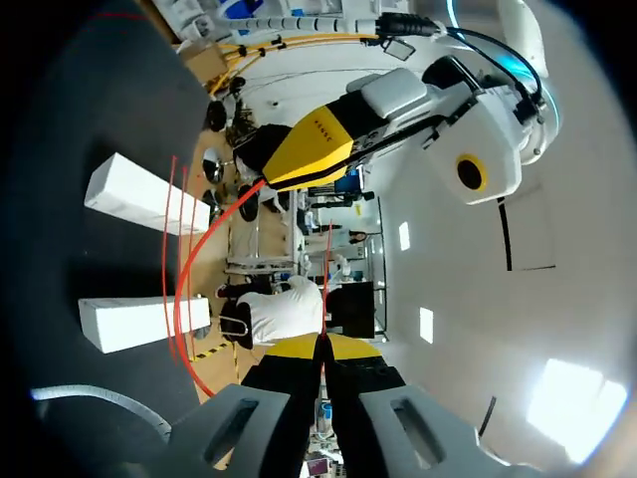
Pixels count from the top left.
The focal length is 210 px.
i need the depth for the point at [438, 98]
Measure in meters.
approx. 0.080 meters
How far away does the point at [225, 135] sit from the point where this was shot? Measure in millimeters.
approx. 1906 millimeters
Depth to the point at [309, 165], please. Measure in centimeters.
approx. 10.0 centimeters
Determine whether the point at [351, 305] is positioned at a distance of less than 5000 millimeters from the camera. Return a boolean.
true
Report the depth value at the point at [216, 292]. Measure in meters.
approx. 1.739 meters
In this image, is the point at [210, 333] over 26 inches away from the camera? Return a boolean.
true
